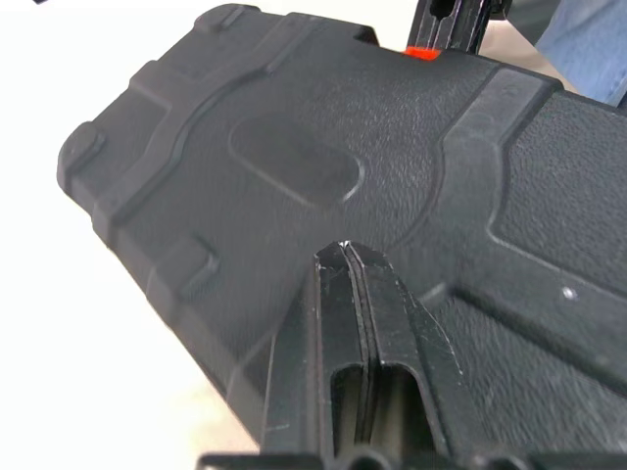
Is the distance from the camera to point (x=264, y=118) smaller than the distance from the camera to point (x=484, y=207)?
Nope
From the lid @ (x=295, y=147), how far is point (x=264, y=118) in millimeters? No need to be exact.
23 millimetres
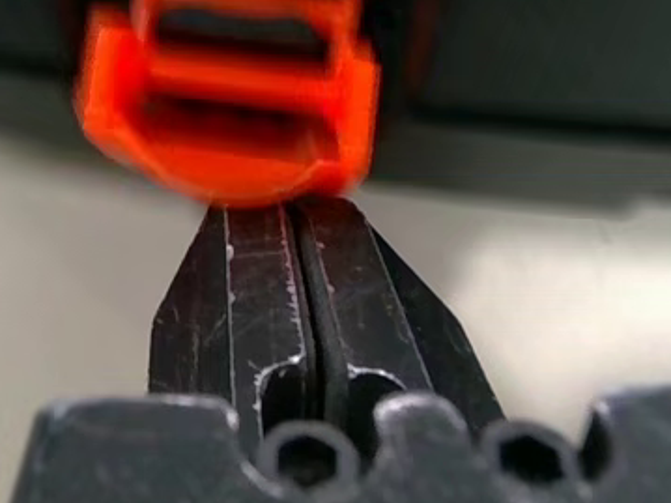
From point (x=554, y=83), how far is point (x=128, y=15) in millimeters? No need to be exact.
39 millimetres
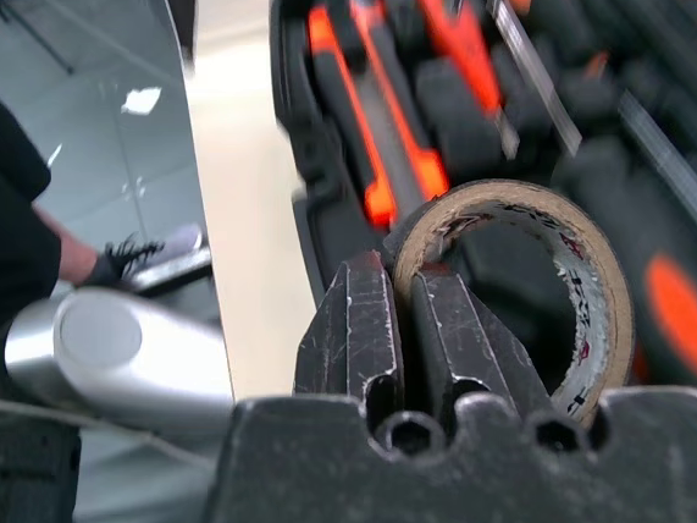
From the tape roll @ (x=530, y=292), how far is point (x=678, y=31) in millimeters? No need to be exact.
115 millimetres
